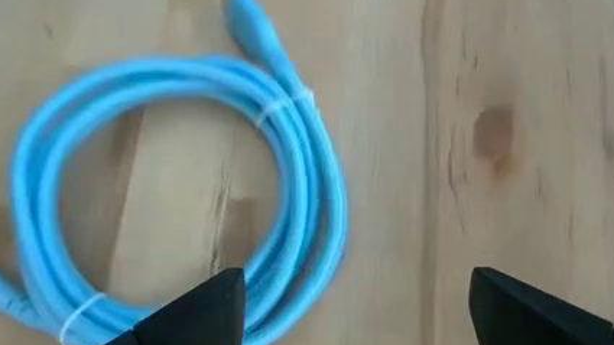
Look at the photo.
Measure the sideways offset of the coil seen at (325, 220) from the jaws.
left 9 mm

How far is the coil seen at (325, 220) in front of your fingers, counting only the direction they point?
75 mm

